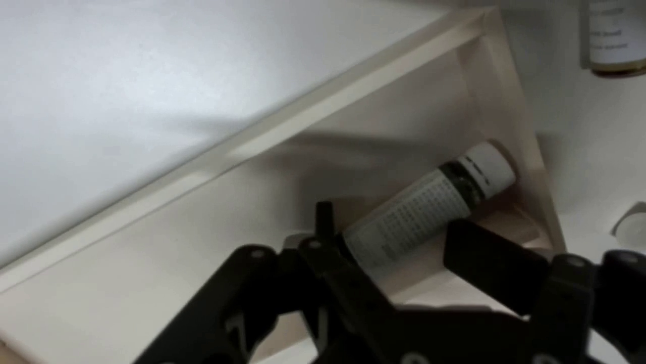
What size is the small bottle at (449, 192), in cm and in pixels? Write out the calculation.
True size ≈ 7.6 cm
Endpoints: (351, 255), (504, 158)
Apparent size = √((504 - 351)² + (255 - 158)²) = 181 px
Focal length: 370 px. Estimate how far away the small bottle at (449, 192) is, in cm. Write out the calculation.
Depth = focal length × true size / apparent size = 370 × 7.6 / 181 = 15.5 cm
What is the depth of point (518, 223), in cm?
17.0
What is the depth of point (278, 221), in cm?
16.8
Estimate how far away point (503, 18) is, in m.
0.144
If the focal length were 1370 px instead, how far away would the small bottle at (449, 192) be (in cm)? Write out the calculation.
Depth = focal length × true size / apparent size = 1370 × 7.6 / 181 = 57.5 cm
